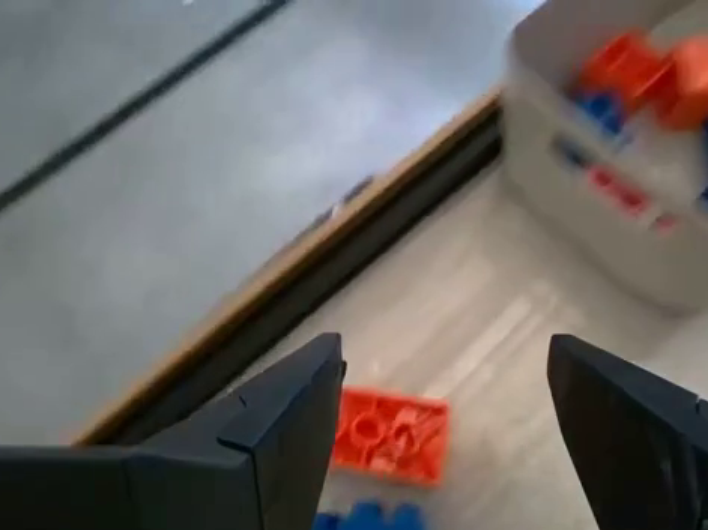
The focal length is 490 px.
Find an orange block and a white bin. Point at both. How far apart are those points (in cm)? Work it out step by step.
Orange block: at (699, 83), depth ≈ 23.0 cm
White bin: at (675, 252), depth ≈ 18.1 cm
Difference in the image plane ≈ 9.3 cm
Depth difference = 23.0 - 18.1 = 4.9 cm
Straight-line distance = sqrt(difference in the image plane^2 + depth difference^2) = sqrt(9.3^2 + 4.9^2) = 10.5 cm
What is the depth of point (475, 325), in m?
0.233
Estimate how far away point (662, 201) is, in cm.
16.6
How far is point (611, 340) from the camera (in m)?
0.223
